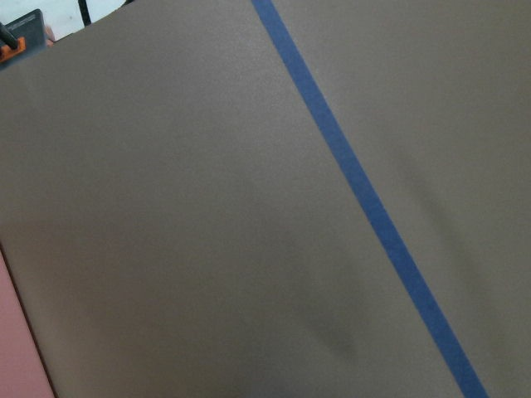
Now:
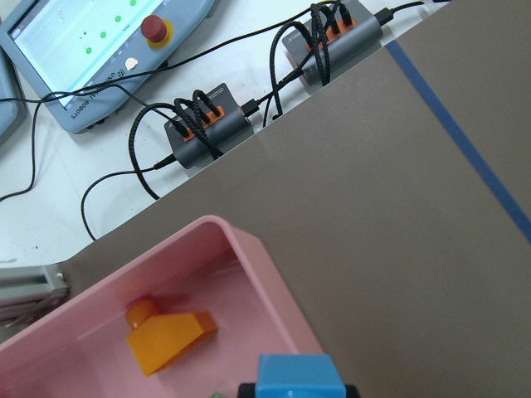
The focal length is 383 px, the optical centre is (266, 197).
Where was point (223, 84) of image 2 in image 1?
[37, 11]
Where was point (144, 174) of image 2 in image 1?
out of view
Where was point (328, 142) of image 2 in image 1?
[127, 87]
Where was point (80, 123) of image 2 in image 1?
out of view
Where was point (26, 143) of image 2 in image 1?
out of view
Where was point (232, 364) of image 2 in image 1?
out of view
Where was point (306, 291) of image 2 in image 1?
[58, 321]
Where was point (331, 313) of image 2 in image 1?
[91, 360]
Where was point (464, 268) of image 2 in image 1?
[299, 298]
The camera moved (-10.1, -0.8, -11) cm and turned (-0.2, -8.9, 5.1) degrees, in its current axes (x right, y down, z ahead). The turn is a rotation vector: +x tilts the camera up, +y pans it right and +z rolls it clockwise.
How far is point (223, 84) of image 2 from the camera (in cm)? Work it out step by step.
Match in image 1: (37, 11)
Lens distortion: small
Without the rotation = (37, 11) rotated by (0.2, 8.9, -5.1) degrees = (97, 41)
Parallax in x = 97 − 223 = -126 px
Pixels from centre = 97 − 266 = -169 px
Depth = (focal length × move right − pixels from centre × move ahead) / parallax = (383 × (-10.1) − (-169) × (-11)) / (-126) = (-3868.3 − 1859) / (-126) = -5727.3 / (-126) = 45.5 cm
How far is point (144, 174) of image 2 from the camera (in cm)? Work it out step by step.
Match in image 1: out of view, so can't triangulate
Estimated depth ≈ 49.0 cm
